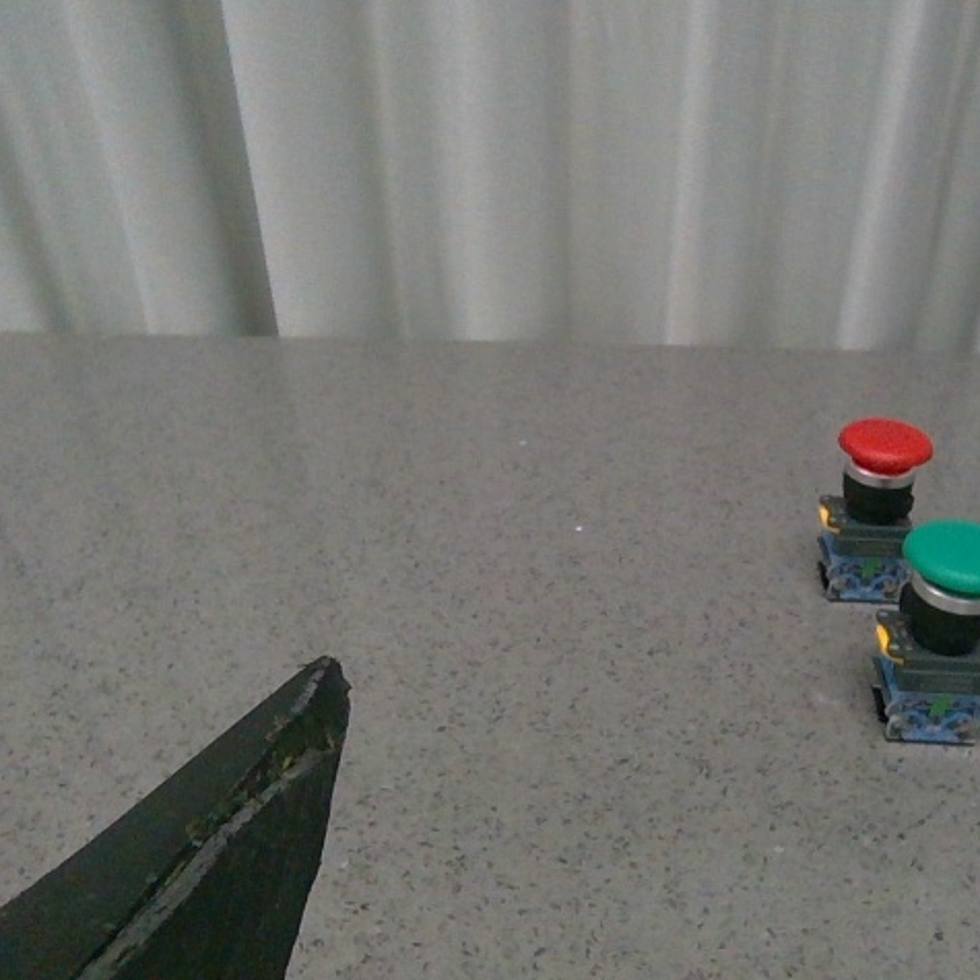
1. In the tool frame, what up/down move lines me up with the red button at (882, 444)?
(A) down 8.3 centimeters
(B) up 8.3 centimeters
A
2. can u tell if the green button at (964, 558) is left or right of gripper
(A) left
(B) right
B
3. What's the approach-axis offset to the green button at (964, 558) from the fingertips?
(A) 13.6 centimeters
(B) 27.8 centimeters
A
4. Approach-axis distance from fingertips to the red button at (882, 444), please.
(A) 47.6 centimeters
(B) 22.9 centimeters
B
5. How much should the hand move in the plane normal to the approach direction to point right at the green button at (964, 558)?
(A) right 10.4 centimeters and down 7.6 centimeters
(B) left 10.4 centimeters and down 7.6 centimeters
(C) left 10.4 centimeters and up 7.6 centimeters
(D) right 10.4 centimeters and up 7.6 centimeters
A
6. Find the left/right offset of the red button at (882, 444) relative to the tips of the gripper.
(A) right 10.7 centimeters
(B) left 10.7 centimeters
A
